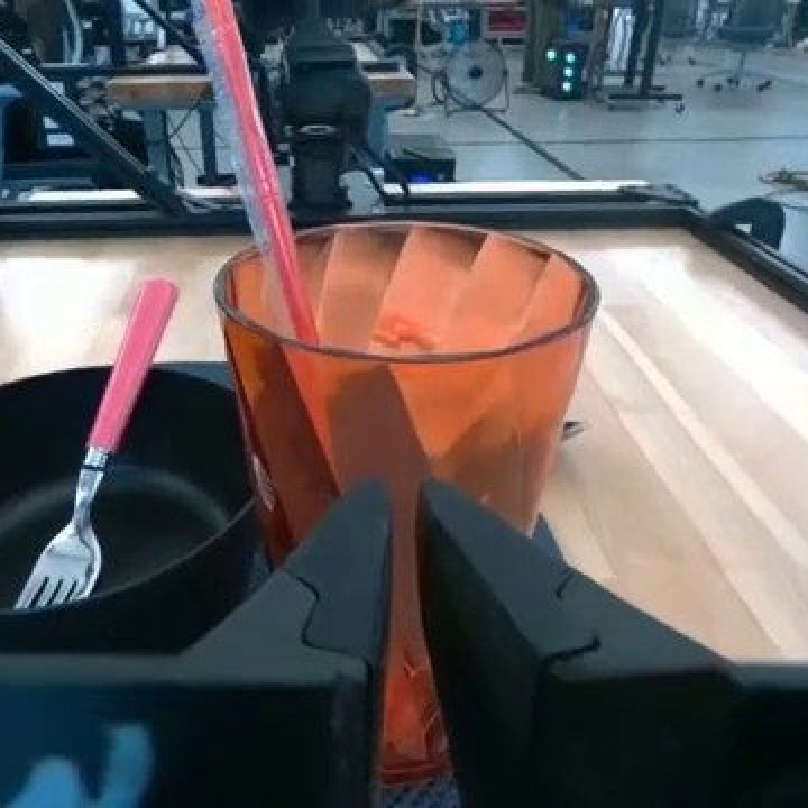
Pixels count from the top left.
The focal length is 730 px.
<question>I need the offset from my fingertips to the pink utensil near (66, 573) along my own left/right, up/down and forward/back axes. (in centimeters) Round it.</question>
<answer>12 cm left / 12 cm down / 16 cm forward</answer>
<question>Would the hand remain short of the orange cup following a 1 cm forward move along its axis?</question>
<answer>Yes</answer>
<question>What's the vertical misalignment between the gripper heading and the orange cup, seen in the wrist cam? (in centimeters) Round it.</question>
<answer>1 cm up</answer>
